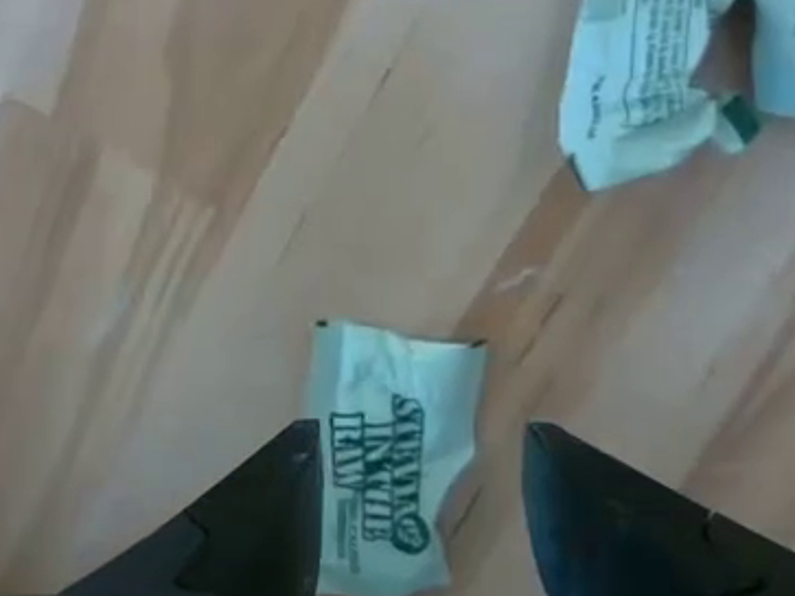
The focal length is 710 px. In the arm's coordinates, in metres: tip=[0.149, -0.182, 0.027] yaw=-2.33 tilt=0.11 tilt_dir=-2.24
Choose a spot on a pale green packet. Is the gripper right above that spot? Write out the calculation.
Pale green packet: pixel (390, 384)
Going straight down, the gripper lands at: (403, 393)
Error right in the picture ≈ -0.001 m
Error up in the picture ≈ 0.001 m
Picture right, in the arm's axes = (cos(yaw), sin(yaw)) = (cos(-2.33), sin(-2.33)) = (-0.688, -0.725)
Picture up, in the arm's axes = (-sin(yaw), cos(yaw)) = (0.725, -0.688)
Move = error right · picture right + error up · picture up = -0.001 · (-0.688, -0.725) + 0.001 · (0.725, -0.688) = (0.001, 0.000) m
New position = tip + move = (0.149, -0.182) + (0.001, 0.000) = (0.150, -0.182) m
Length of the move = √(0.001² + 0.000²) = 0.001 m
Lined up (within 0.02 m)? 0.001 < 0.02, so yes
